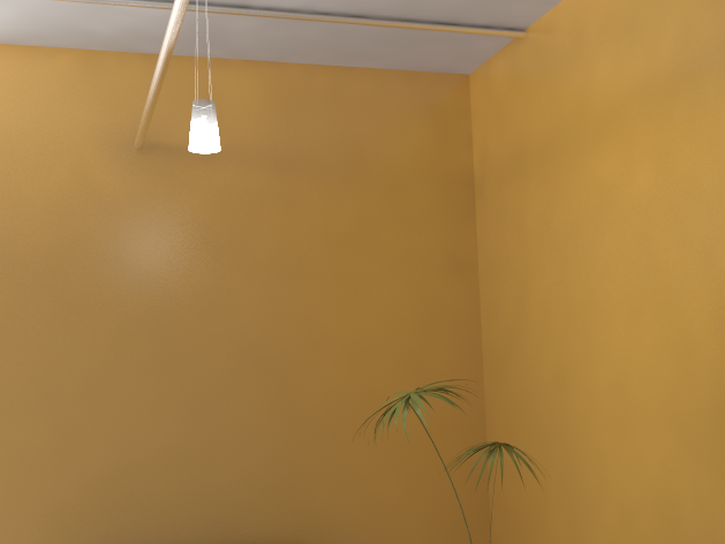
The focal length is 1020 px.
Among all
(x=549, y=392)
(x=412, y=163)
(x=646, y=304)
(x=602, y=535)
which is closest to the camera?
(x=646, y=304)

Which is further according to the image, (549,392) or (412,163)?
(412,163)

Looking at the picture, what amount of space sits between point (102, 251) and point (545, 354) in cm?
329

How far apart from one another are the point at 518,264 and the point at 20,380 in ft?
12.0

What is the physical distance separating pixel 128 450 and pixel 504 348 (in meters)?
2.89

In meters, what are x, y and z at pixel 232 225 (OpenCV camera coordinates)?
(-0.99, -0.35, 7.82)

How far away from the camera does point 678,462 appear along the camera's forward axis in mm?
5597

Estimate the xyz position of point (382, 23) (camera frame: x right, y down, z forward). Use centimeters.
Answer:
(14, -173, 715)

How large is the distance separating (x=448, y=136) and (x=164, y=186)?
2348mm

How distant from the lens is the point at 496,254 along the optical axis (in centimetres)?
800

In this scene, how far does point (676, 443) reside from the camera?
5618 mm

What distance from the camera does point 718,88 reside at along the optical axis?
5237 millimetres

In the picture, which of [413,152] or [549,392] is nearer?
[549,392]

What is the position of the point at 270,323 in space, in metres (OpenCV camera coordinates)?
(-0.70, 0.39, 7.81)

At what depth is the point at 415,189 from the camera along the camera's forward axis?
827 cm

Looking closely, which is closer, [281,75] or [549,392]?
[549,392]

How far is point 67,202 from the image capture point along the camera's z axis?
7.51 meters

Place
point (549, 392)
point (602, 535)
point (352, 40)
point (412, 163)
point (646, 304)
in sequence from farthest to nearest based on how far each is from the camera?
point (412, 163) → point (352, 40) → point (549, 392) → point (602, 535) → point (646, 304)

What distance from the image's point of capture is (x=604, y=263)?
251 inches

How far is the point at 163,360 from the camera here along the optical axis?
7561mm

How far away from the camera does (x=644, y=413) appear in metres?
5.92

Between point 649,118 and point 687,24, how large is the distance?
594 mm

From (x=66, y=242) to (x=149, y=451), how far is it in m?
1.62
